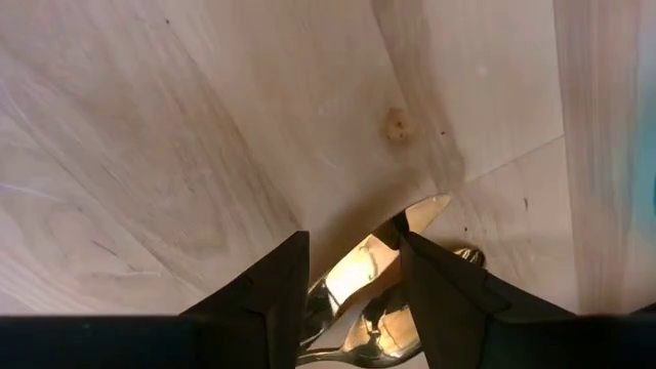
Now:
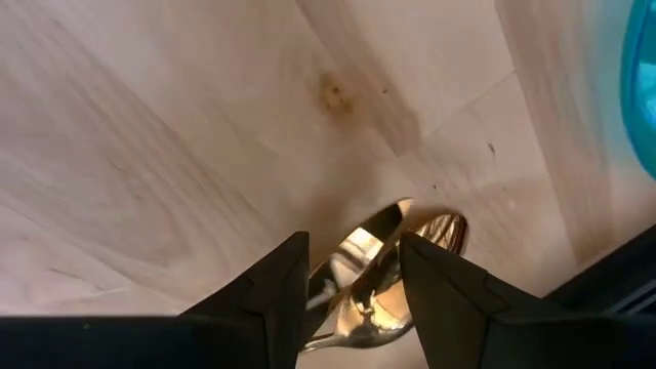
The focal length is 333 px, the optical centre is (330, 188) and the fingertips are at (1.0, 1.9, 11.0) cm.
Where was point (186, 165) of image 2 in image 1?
[244, 167]
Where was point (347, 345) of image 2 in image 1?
[351, 362]
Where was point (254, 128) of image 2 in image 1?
[315, 143]
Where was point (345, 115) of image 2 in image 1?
[402, 148]
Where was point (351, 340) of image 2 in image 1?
[354, 358]
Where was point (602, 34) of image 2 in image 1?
[651, 119]
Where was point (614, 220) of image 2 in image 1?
[623, 293]
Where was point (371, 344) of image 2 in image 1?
[373, 365]
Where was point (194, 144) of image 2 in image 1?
[256, 149]
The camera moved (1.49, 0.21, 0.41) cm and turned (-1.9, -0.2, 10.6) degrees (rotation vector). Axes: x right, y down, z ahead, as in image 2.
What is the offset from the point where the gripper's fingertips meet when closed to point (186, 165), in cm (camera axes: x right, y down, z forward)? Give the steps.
Match in image 1: (244, 167)
Lens distortion: small
With the camera's turn undone = (244, 167) rotated by (1.9, 0.2, -10.6) degrees = (242, 172)
Parallax in x = 242 - 186 = 56 px
Pixels from centre = 242 - 330 = -88 px
Depth = (focal length * move right - pixels from centre * move ahead) / parallax = (333 * 1.49 - (-88) * 0.41) / 56 = (496.17 - (-36.08)) / 56 = 532.25 / 56 = 9.5 cm
Right of the camera = (x - centre x) * depth / focal length = (186 - 330) * 9.5 / 333 = -4.1 cm
Down from the camera = (y - centre y) * depth / focal length = (165 - 188) * 9.5 / 333 = -0.7 cm
Offset = (right, down, depth) - fingertips = (-4.1, -0.7, 9.5) - (1.0, 1.9, 11.0) = (-5.1, -2.6, -1.5) cm
Would closing now pinch that exact spot? no
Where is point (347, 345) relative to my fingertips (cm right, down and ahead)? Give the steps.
Match in image 1: (351, 362)
Lens distortion: small
With the camera's turn undone = (351, 362) rotated by (1.9, 0.2, -10.6) degrees = (382, 342)
Parallax in x = 382 - 347 = 35 px
Pixels from centre = 382 - 330 = 52 px
Depth = (focal length * move right - pixels from centre * move ahead) / parallax = (333 * 1.49 - 52 * 0.41) / 35 = (496.17 - 21.32) / 35 = 474.85 / 35 = 13.6 cm
Right of the camera = (x - centre x) * depth / focal length = (347 - 330) * 13.6 / 333 = 0.7 cm
Down from the camera = (y - centre y) * depth / focal length = (345 - 188) * 13.6 / 333 = 6.4 cm
Offset = (right, down, depth) - fingertips = (0.7, 6.4, 13.6) - (1.0, 1.9, 11.0) = (-0.3, 4.5, 2.6) cm
Would closing now pinch that exact spot? no
